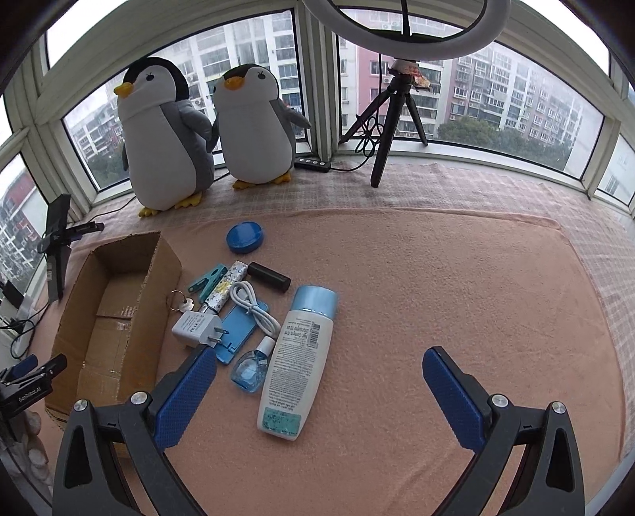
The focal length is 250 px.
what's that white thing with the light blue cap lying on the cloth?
a plastic bottle, looks like lotion
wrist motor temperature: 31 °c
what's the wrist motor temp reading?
the wrist motor is at 31 °c.
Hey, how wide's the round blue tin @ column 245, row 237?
5 cm.
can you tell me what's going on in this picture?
two open gripper jaws with blue pads are over a pinkish cloth with a bottle, a cardboard box and small odds and ends on it, and two toy penguins sit by curved windows facing apartment buildings.
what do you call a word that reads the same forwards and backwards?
a palindrome
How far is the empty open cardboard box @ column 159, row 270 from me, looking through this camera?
24 cm.
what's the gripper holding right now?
nothing, the jaws are empty
